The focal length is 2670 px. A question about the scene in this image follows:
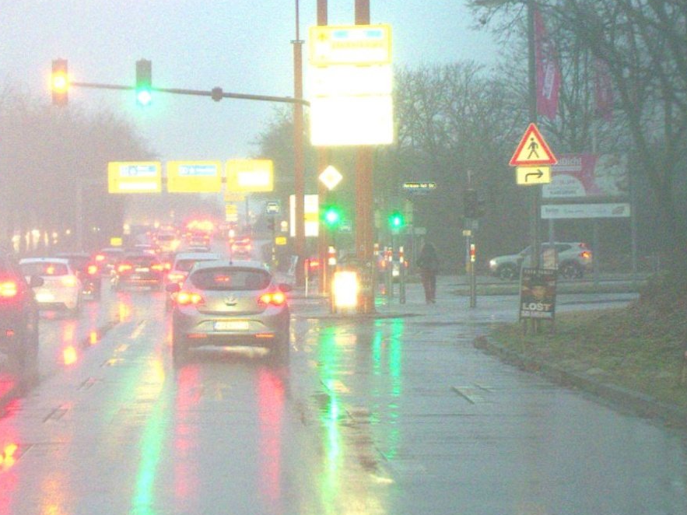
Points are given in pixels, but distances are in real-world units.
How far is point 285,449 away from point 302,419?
2.75 ft

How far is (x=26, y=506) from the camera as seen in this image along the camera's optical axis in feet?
44.8

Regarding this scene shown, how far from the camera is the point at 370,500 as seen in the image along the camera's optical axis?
65.3 meters

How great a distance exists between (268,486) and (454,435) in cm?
474

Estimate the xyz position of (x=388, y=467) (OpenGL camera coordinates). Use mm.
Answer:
(1101, -5102, -65280)

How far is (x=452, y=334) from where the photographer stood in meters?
65.4

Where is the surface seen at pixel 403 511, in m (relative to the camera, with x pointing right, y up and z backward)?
(1.47, -6.18, -65.25)

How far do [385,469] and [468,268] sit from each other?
5.30m

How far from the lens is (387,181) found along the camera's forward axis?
214ft

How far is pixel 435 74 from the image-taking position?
65235mm

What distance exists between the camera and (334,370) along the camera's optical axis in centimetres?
6545

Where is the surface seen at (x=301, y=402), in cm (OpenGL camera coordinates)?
(-102, -354, -6544)

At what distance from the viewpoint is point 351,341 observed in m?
65.4

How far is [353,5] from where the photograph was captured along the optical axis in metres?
65.2

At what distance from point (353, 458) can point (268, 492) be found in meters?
2.23

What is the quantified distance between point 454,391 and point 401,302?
2535mm

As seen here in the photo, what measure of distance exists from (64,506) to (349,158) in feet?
170

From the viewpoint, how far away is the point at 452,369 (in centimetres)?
6534
